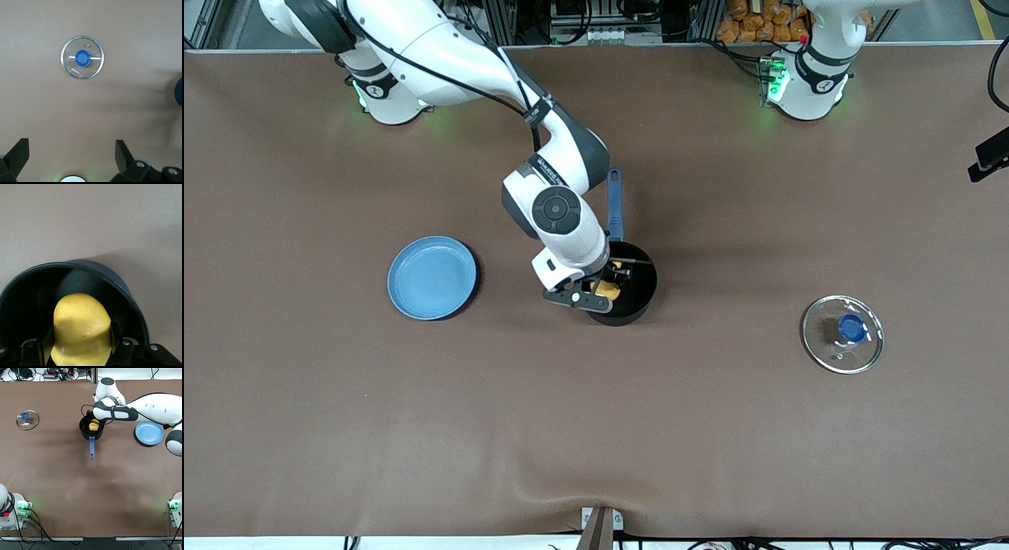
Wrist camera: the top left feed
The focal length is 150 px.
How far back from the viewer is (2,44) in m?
0.564

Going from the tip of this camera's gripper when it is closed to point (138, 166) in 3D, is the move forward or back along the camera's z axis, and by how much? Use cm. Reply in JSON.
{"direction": "back", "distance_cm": 5.8}

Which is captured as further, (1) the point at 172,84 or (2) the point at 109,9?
(1) the point at 172,84

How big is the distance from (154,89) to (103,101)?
0.738 feet

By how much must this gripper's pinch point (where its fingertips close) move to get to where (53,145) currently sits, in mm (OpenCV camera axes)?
(-154, 189, 502)

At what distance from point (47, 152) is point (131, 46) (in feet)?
1.966

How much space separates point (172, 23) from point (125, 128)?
47.5 cm

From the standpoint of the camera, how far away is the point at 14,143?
64.9 cm

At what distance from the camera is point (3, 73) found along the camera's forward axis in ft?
1.923

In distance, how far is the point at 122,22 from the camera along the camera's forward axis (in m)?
0.586

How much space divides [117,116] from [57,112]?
26.6cm

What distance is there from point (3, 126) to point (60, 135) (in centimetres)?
25.4

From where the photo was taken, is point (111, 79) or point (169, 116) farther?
point (169, 116)

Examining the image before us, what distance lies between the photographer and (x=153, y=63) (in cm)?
62.7

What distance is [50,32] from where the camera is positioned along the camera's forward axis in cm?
57.1

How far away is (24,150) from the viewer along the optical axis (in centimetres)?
13.6

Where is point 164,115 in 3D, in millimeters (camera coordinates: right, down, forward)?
(328, 108, 677)

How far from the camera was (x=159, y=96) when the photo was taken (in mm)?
657

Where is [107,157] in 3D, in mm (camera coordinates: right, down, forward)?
(78, 316, 697)

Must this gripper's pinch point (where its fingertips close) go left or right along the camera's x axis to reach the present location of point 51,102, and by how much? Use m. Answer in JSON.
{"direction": "left", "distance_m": 0.150}

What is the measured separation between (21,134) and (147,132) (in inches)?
22.50

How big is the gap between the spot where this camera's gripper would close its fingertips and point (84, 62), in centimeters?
42.1

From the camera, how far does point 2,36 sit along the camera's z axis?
0.559 m

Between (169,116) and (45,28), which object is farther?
(169,116)

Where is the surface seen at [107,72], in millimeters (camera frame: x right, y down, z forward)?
(69, -75, 620)
